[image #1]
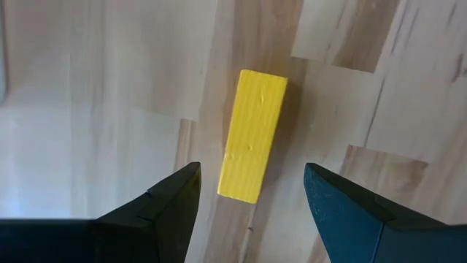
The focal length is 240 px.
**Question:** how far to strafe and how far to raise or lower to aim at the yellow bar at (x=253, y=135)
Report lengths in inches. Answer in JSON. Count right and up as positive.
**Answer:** {"right_in": 0.0, "up_in": 0.5}

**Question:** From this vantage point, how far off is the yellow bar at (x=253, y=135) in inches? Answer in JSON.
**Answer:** {"value_in": 4.9}

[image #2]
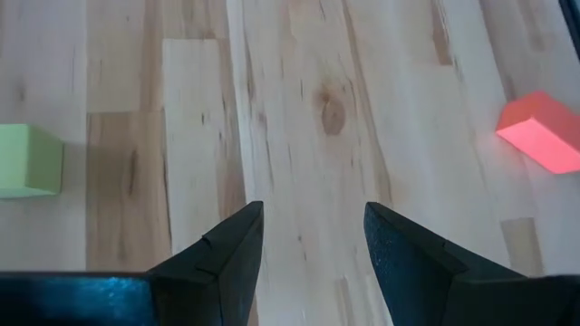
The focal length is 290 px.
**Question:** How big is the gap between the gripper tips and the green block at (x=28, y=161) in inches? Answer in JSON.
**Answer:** {"value_in": 5.4}

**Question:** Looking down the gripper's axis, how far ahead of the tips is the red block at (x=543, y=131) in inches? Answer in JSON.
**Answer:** {"value_in": 4.1}

